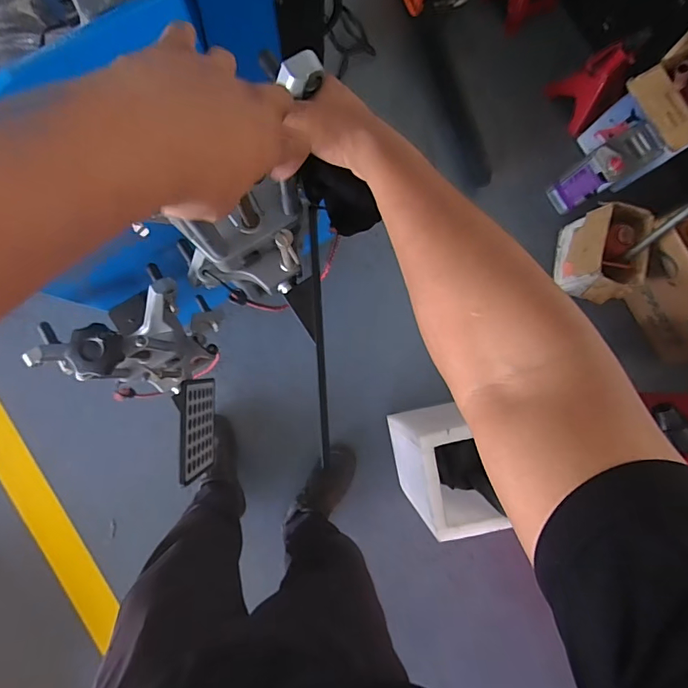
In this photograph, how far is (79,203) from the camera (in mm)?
159

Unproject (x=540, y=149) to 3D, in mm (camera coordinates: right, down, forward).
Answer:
(597, -591, 1332)

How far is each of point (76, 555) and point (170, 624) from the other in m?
0.880

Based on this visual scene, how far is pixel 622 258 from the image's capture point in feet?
3.757

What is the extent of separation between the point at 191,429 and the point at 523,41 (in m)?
1.451

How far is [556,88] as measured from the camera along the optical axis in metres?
1.324

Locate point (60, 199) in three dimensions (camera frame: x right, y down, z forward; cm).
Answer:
(-9.8, -5.0, 15.2)

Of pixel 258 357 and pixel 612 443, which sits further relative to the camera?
pixel 258 357

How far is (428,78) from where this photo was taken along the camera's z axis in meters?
1.318

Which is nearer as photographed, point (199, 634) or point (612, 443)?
point (612, 443)

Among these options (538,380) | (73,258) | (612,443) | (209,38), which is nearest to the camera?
(73,258)

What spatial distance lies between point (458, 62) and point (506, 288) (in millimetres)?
1285

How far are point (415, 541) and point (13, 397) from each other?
1.156 meters

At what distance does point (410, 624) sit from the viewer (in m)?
1.215

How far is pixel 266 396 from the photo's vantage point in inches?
48.71

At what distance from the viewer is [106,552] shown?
1.186m

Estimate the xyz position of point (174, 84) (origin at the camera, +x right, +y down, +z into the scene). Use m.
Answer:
(-0.077, -0.119, 0.200)

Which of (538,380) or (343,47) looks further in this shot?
(343,47)

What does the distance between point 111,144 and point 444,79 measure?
1.371m

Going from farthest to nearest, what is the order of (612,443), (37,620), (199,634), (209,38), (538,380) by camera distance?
(37,620) → (209,38) → (199,634) → (538,380) → (612,443)

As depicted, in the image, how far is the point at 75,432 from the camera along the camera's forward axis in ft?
3.946

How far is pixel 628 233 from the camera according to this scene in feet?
3.675

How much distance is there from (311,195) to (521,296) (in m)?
0.255
